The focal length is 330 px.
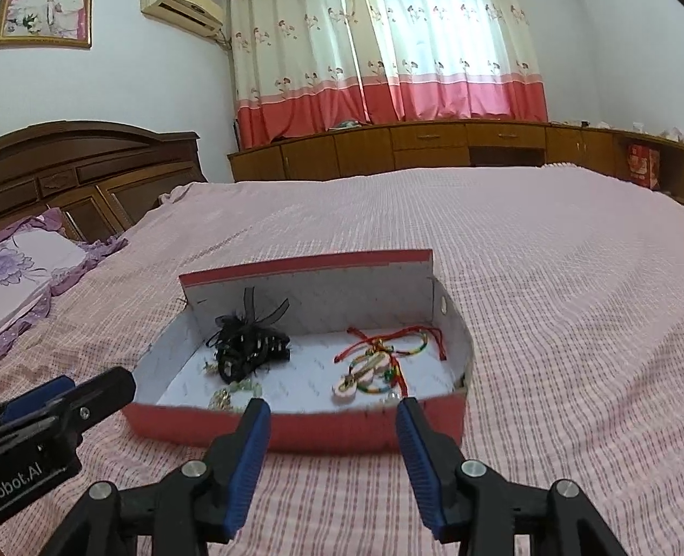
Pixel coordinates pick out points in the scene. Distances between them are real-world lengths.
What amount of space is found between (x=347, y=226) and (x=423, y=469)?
620 millimetres

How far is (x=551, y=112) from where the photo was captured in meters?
2.024

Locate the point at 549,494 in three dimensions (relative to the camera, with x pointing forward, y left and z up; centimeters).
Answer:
(5.9, -5.5, -5.3)

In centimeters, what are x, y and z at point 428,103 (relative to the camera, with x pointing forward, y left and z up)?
(222.2, -65.5, 134.5)

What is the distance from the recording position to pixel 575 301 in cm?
29.8

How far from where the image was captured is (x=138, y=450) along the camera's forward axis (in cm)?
21.1

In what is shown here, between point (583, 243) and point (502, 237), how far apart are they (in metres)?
0.143

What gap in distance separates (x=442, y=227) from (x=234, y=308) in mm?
395

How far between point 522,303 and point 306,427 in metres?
0.262

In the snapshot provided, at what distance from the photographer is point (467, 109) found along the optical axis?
2207mm

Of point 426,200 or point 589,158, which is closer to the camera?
point 426,200

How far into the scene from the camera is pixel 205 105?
75.60 inches

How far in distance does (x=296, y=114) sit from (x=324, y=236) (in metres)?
2.003

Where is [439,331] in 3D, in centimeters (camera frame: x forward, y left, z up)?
(30.4, -9.4, -5.0)

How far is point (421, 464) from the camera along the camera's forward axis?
78 millimetres

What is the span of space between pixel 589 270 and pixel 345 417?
38.3 cm

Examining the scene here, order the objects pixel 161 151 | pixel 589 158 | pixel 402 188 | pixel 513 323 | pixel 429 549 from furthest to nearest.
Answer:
pixel 589 158 → pixel 161 151 → pixel 402 188 → pixel 513 323 → pixel 429 549

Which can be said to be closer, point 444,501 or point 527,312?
point 444,501

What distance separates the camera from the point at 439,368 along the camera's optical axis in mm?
266

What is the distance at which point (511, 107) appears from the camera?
210.0cm

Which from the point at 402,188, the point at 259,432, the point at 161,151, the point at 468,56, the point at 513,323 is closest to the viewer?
the point at 259,432

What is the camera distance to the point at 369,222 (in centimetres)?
67.5

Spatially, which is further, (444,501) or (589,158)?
(589,158)
